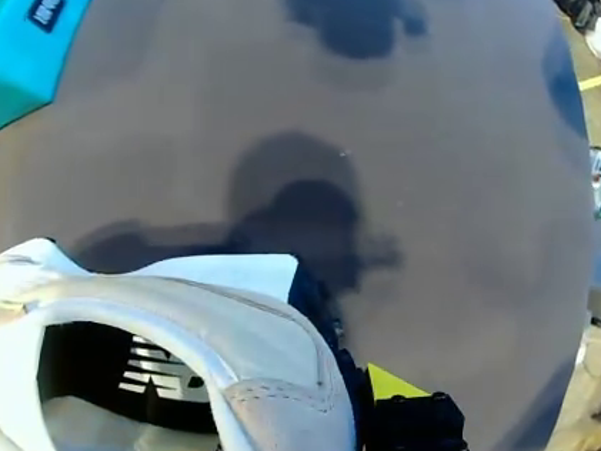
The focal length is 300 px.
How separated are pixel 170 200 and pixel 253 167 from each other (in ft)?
0.253

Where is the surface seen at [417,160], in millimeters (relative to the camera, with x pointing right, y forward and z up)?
(97, 236, 56)

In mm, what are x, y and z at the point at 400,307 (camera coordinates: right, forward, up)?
(83, 237, -69)

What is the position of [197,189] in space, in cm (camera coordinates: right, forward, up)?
(-8.6, 24.1, 3.1)

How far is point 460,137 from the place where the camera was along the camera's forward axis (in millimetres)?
235

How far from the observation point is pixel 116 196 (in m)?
0.244

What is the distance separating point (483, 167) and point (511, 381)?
0.755 ft

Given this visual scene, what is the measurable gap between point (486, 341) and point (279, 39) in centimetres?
34.6

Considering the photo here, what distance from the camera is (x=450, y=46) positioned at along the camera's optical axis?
0.771ft

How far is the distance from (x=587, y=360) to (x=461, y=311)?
172.1 centimetres

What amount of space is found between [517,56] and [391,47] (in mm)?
155

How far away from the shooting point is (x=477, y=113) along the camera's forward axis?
9.23 inches

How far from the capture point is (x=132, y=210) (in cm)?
24.3

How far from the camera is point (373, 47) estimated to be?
23.7 centimetres

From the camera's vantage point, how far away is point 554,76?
9.06 inches

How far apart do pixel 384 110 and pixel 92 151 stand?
281mm

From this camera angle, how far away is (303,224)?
9.41 inches

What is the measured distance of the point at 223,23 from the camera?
0.241 metres
